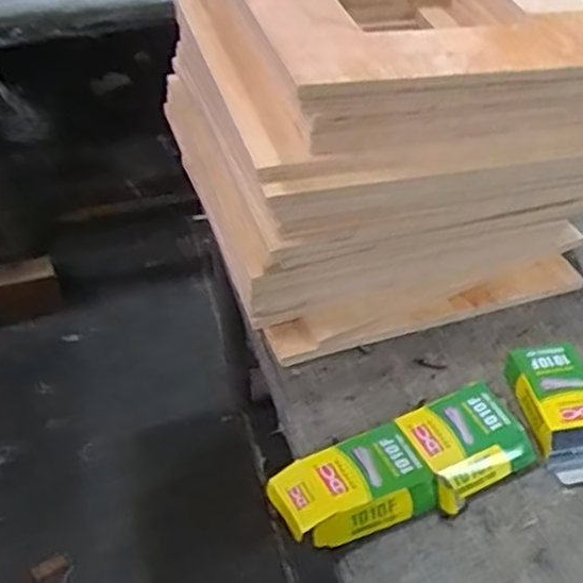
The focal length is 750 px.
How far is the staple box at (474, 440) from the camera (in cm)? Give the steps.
Edges: (404, 414), (456, 514)
Physical size: about 11.4 cm
Size in pixels = sqrt((456 - 404)^2 + (514 - 414)^2) = 113 px
Depth = focal length * physical size / size in pixels = 750 * 11.4 / 113 = 75.7 cm
